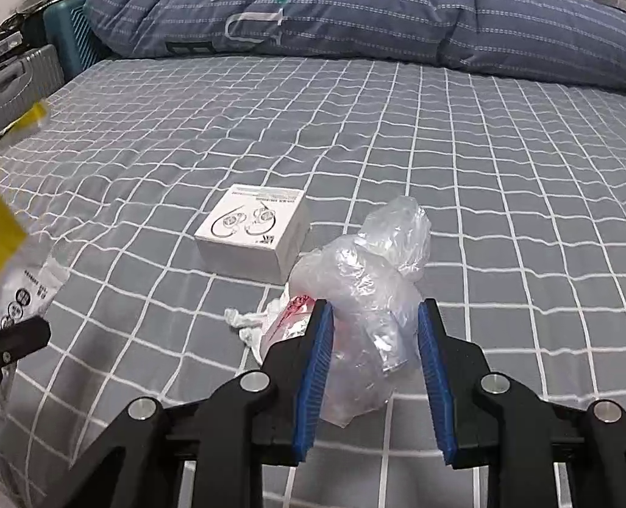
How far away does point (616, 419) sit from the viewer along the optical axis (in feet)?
0.165

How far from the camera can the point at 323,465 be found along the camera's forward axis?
0.183m

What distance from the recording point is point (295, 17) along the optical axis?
0.668 m

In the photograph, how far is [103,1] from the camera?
0.758 meters

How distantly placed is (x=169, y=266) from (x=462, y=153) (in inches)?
13.51

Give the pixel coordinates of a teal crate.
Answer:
(71, 25)

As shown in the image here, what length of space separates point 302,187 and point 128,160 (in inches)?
10.29

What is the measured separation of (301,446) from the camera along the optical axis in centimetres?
6.6

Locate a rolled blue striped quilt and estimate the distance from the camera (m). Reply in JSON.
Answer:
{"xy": [370, 7], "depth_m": 0.608}

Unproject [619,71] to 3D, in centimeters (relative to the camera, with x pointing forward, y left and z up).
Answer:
(53.9, -65.2, 39.2)

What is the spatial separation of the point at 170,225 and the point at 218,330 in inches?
5.28

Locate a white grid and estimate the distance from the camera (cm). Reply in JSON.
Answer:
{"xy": [583, 250], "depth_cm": 27.6}

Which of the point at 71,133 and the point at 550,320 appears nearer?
the point at 550,320

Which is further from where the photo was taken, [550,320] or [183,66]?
[183,66]

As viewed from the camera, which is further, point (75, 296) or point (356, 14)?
point (356, 14)

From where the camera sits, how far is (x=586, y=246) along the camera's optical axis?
27.9cm

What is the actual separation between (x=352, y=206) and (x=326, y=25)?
51.9 centimetres

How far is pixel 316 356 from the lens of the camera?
0.300 ft

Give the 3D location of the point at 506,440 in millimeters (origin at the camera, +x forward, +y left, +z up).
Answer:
(56, -33, -35)

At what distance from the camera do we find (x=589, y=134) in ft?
1.458
